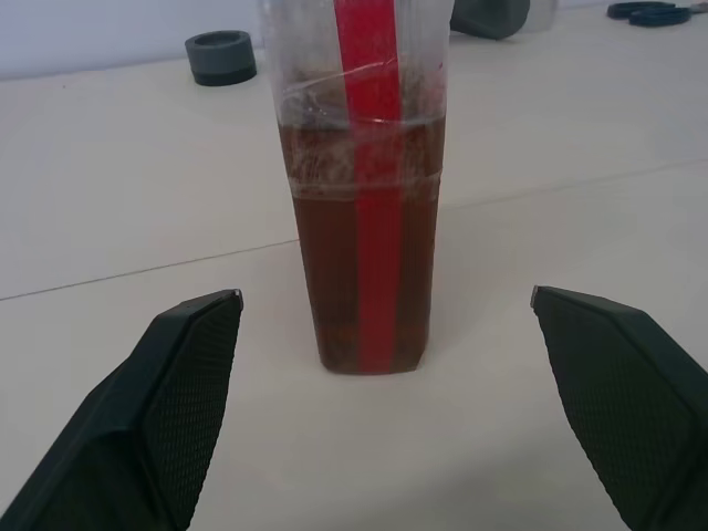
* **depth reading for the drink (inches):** 5.4
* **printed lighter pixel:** printed lighter not visible
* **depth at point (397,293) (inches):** 5.5
